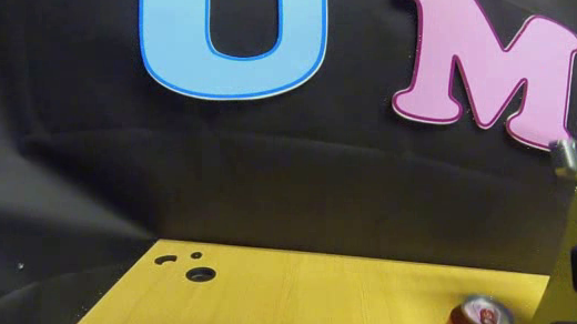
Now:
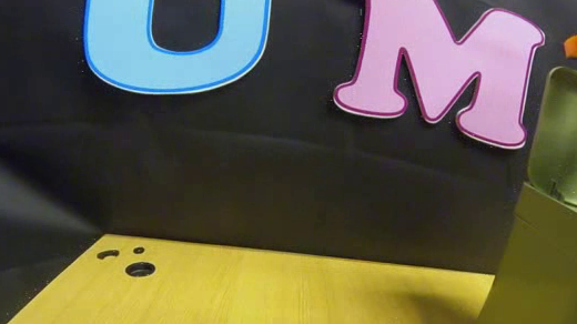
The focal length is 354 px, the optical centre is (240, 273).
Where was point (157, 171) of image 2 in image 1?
[217, 176]
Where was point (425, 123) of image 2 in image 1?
[478, 129]
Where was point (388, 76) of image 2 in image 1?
[443, 82]
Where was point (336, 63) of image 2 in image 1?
[392, 70]
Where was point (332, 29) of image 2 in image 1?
[386, 36]
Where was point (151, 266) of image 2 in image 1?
[210, 271]
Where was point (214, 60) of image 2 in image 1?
[275, 66]
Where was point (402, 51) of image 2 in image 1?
[454, 58]
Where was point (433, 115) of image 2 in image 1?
[485, 121]
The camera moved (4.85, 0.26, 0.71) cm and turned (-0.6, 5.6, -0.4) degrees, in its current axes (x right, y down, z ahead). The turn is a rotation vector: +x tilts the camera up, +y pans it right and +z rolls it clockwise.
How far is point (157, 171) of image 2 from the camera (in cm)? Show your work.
In image 1: (217, 176)
Lens distortion: too large to triangulate
Depth by eye ≈ 58.3 cm
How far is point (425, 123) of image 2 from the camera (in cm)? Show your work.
In image 1: (478, 129)
Lens distortion: too large to triangulate
Depth by eye ≈ 47.1 cm
